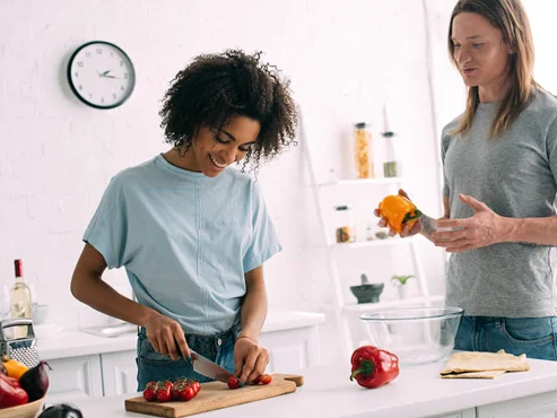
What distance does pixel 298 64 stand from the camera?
423cm

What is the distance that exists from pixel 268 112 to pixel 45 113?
197 cm

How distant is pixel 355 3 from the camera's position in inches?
175

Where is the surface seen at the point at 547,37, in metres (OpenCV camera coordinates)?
(1.45, -0.92, 4.18)

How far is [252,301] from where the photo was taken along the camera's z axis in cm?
201

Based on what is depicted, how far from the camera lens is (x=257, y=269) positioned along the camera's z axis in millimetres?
2091

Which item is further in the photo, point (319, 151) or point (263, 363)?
point (319, 151)

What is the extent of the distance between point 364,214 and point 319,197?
1.35ft

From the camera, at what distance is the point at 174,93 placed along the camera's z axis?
1988 mm

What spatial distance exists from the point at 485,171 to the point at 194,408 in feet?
3.46

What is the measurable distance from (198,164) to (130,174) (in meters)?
0.17

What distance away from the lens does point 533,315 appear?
6.64 feet

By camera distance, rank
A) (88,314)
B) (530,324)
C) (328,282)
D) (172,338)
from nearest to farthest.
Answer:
(172,338) < (530,324) < (88,314) < (328,282)

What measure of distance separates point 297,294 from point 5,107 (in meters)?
1.73

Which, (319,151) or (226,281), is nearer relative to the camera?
(226,281)

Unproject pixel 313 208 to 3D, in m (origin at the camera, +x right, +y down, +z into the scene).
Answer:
(0.19, 0.00, 4.22)

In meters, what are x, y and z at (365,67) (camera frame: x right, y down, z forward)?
(0.50, -0.81, 4.44)

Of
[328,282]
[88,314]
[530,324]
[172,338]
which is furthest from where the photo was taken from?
[328,282]

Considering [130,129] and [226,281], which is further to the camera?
[130,129]

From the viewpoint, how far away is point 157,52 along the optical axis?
3.85 m

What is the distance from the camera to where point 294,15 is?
4.23 meters

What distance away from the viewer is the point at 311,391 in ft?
5.70

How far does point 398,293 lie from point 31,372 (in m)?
3.19
